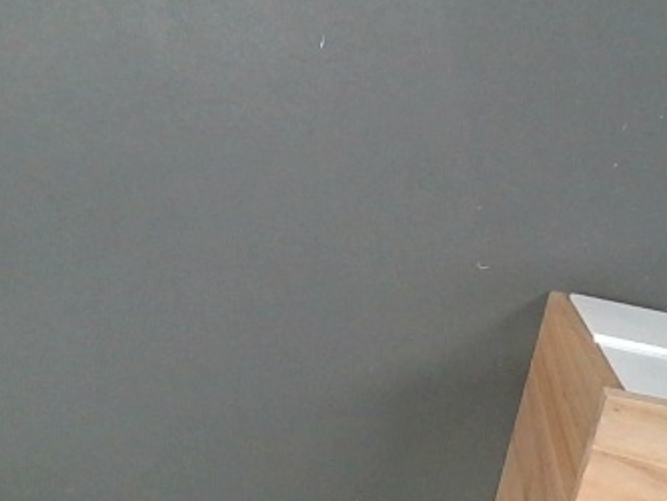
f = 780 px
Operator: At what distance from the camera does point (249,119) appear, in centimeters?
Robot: 59.5 cm, roughly.
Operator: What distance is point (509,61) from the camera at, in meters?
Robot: About 0.560 m from the camera.
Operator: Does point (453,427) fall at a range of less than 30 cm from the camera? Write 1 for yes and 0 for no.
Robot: 0
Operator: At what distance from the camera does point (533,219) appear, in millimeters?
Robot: 581 mm, roughly.
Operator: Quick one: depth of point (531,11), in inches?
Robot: Maybe 21.7 in.
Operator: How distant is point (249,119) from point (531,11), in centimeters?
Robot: Close to 22.2 cm.
